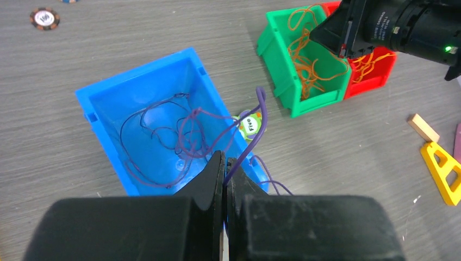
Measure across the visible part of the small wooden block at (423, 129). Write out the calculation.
True span ≈ 7.9 cm
Opposite edges: (411, 117), (436, 142)
Apparent span = √((436 − 411)² + (142 − 117)²) = 35 px
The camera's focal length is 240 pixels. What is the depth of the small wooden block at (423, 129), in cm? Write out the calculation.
Distance from the camera = focal length × true span / apparent span = 240 × 7.9 / 35 = 54.2 cm
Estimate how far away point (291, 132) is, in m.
0.447
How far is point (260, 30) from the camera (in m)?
0.483
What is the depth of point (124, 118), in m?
0.369
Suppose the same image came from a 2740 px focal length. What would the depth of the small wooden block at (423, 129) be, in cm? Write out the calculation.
Distance from the camera = focal length × true span / apparent span = 2740 × 7.9 / 35 = 618.5 cm
